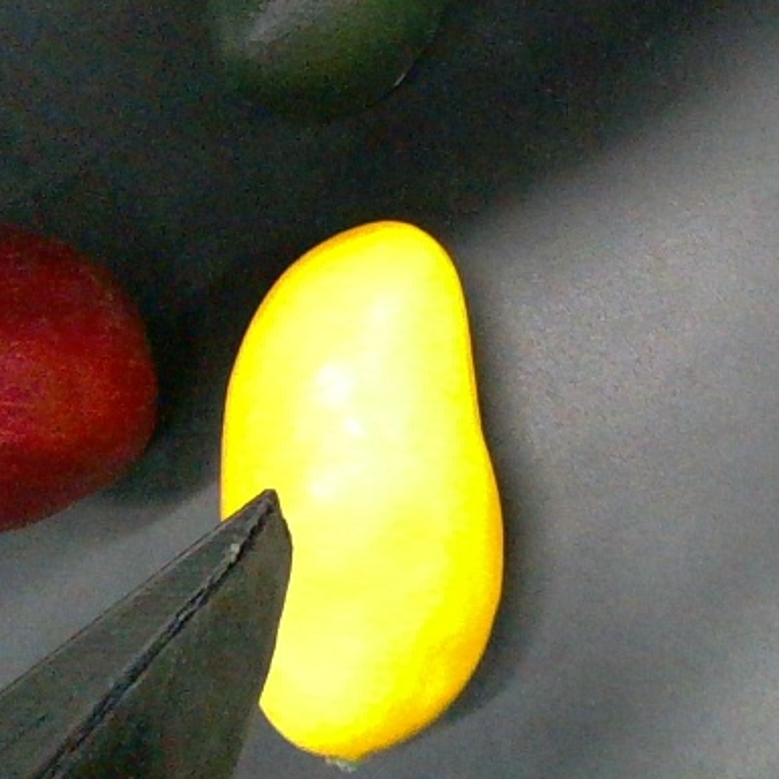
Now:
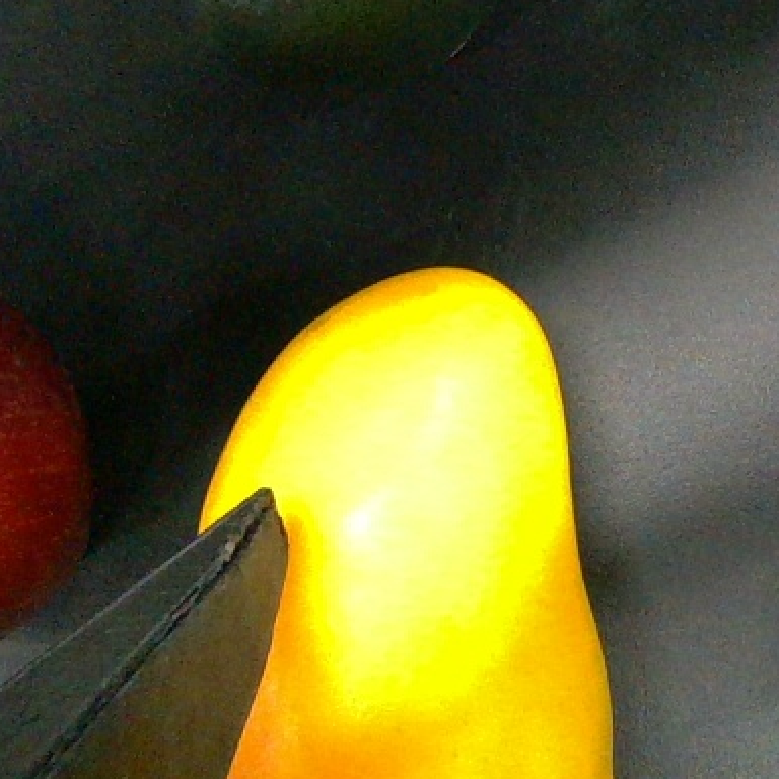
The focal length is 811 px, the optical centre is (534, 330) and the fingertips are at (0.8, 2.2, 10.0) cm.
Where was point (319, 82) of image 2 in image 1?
[303, 106]
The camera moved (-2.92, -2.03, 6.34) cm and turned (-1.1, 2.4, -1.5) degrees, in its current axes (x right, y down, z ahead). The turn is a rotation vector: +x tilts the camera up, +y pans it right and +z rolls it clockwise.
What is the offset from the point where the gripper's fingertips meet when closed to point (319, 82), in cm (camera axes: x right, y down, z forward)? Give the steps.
Same point in image 1: (303, 106)
Lens distortion: small
Without the rotation = (303, 106) rotated by (1.1, -2.4, 1.5) degrees = (271, 80)
Parallax in x = 271 - 319 = -48 px
Pixels from centre = 271 - 534 = -263 px
Depth = (focal length · move right - pixels from centre · move ahead) / parallax = (811 · (-2.92) - (-263) · 6.34) / (-48) = (-2368.12 - (-1667.42)) / (-48) = -700.7 / (-48) = 14.6 cm
Right of the camera = (x - centre x) · depth / focal length = (319 - 534) · 14.6 / 811 = -3.9 cm
Down from the camera = (y - centre y) · depth / focal length = (82 - 330) · 14.6 / 811 = -4.5 cm
Offset = (right, down, depth) - fingertips = (-3.9, -4.5, 14.6) - (0.8, 2.2, 10.0) = (-4.7, -6.7, 4.6) cm
If I closed now, would that point be between the fingertips? no
